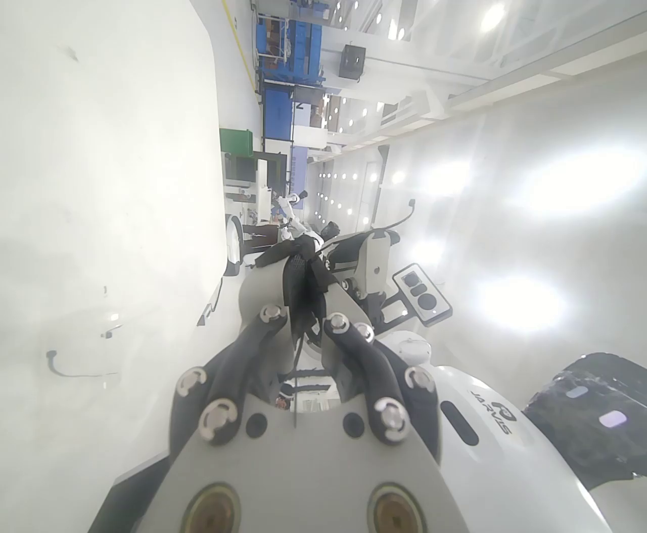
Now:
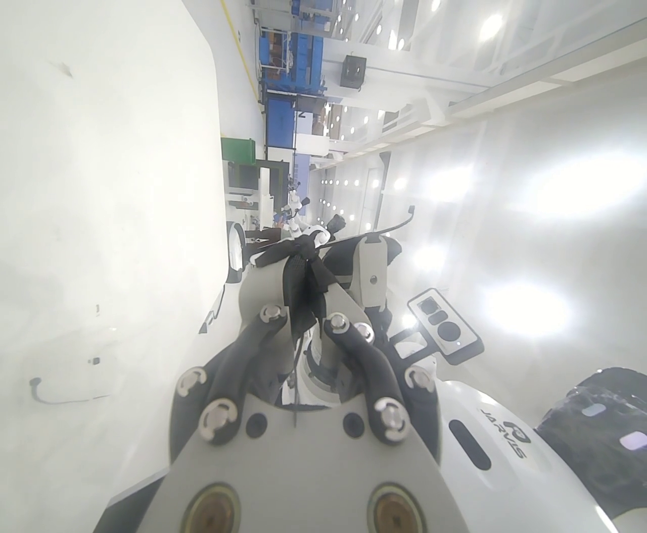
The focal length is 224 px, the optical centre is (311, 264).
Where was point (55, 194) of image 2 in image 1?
[65, 176]
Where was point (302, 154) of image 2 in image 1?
[299, 147]
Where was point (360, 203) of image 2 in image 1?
[358, 197]
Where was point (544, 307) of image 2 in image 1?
[537, 300]
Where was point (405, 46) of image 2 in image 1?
[405, 36]
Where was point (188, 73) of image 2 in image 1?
[187, 60]
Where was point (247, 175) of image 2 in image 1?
[244, 167]
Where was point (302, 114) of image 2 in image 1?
[300, 105]
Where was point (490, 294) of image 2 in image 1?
[485, 288]
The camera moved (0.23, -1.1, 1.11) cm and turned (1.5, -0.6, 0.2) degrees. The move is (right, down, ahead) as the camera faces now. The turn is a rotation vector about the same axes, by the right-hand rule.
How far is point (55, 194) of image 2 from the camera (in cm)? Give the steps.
Same point in image 1: (65, 176)
Lens distortion: small
Corrected for the turn = (65, 176) rotated by (-1.5, 0.6, -0.2) degrees = (72, 184)
Parallax in x = 72 - 55 = 17 px
Pixels from centre = 72 - 311 = -239 px
Depth = (focal length · move right - pixels from centre · move ahead) / parallax = (224 · 0.23 - (-239) · 1.11) / 17 = (51.52 - (-265.29)) / 17 = 316.81 / 17 = 18.6 cm
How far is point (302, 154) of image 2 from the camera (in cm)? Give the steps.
Same point in image 1: (299, 147)
Lens distortion: small
Corrected for the turn = (299, 147) rotated by (-1.5, 0.6, -0.2) degrees = (301, 154)
Parallax in x = 301 - 302 = -1 px, too small to triangulate
Depth by eye ≈ 604.9 cm
